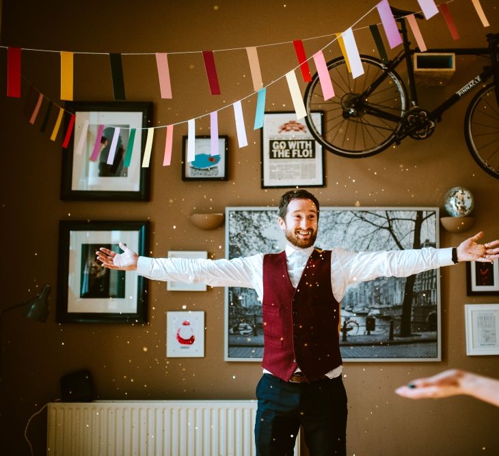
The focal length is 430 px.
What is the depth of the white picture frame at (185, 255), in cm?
269.9
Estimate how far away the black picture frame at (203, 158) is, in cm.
274.6
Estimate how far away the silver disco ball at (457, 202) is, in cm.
259.2
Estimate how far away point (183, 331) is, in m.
2.682
